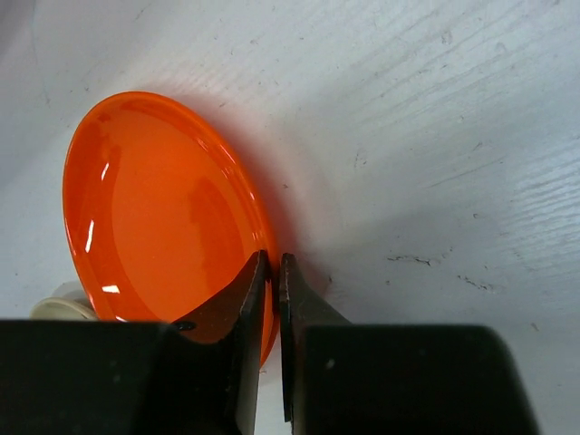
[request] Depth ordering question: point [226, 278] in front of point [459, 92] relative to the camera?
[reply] no
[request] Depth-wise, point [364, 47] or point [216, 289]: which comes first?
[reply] point [364, 47]
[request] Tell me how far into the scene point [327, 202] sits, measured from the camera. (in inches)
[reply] roughly 5.5 inches
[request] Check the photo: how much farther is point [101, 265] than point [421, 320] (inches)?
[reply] roughly 3.3 inches
